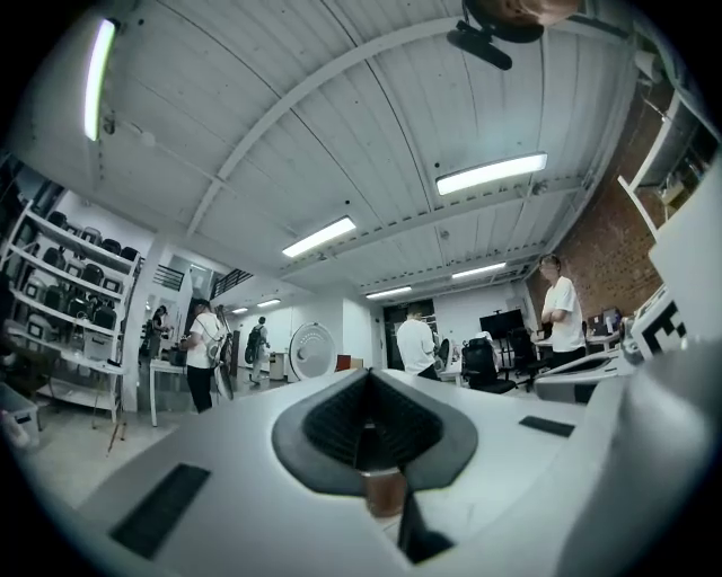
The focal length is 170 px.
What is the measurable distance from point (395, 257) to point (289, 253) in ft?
6.787

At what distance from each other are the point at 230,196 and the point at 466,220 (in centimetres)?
346.3

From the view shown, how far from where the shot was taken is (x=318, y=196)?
1.956m

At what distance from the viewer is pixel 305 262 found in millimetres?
3266

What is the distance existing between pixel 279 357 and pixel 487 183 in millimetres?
5664

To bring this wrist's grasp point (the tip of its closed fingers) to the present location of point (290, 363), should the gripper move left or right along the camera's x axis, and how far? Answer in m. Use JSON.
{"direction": "left", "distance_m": 0.278}

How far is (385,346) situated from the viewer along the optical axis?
18.048 feet

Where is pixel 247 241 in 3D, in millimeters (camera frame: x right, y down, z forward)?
(-2079, -801, 2622)

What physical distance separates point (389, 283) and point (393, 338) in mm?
2134

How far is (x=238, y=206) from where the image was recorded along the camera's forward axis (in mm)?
1899

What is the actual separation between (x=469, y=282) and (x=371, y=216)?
392.9 cm

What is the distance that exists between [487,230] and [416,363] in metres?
2.706

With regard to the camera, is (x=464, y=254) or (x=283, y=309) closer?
(x=464, y=254)

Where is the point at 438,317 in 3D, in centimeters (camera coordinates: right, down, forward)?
(224.5, 93.7, 494.4)

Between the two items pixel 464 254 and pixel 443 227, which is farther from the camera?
pixel 464 254

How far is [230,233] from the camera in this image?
93.23 inches

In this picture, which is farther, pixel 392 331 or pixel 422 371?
pixel 392 331

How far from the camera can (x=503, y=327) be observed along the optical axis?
3.954 meters

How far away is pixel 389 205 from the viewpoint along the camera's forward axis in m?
2.165

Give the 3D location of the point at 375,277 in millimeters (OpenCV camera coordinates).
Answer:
(260, -232, 4354)

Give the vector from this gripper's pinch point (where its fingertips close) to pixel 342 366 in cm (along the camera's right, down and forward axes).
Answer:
(-50.5, 171.3, 341.5)

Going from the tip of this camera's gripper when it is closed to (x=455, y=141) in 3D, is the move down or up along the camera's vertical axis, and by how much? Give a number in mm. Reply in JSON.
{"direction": "up", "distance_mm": 1536}

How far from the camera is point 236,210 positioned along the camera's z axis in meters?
1.947

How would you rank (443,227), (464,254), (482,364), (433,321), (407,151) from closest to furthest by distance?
1. (407,151)
2. (482,364)
3. (443,227)
4. (464,254)
5. (433,321)

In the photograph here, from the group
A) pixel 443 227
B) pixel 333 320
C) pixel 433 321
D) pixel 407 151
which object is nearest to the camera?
pixel 407 151

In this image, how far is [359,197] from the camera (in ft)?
6.619

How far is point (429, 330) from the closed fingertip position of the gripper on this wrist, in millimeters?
1666
